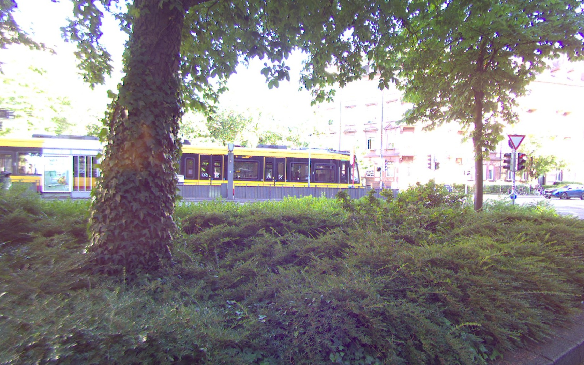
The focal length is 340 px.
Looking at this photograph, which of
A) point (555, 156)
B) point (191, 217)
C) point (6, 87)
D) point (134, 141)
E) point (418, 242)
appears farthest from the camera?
point (555, 156)

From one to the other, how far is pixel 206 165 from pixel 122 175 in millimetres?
18380

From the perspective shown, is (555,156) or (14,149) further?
(555,156)

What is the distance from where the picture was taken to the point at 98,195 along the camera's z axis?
3.21 meters

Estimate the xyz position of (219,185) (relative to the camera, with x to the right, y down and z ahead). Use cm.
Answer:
(-419, 17, 1938)

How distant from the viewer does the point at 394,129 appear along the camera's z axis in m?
45.3

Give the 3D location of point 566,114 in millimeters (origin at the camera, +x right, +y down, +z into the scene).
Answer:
(41040, -9781, 50924)

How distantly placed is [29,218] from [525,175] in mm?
58384

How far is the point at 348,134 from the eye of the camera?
50.4 m

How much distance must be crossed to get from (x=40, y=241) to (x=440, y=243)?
17.3 feet

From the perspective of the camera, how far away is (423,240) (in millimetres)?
4879

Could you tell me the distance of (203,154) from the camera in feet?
69.4

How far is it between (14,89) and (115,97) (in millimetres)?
40384

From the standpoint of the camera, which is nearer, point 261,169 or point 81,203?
point 81,203

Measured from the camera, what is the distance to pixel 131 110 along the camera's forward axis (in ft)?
10.7

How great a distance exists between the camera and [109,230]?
3.19 metres

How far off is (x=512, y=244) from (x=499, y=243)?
17cm

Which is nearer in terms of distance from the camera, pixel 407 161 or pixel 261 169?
pixel 261 169

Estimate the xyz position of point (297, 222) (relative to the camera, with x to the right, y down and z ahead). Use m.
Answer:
(0.09, 0.63, 5.56)

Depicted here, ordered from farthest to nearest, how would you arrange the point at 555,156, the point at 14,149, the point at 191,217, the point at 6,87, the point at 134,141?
the point at 555,156 > the point at 6,87 > the point at 14,149 > the point at 191,217 > the point at 134,141

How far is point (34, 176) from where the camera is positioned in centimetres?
1889

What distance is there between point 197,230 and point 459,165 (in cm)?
4834

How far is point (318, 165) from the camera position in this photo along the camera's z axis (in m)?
25.5
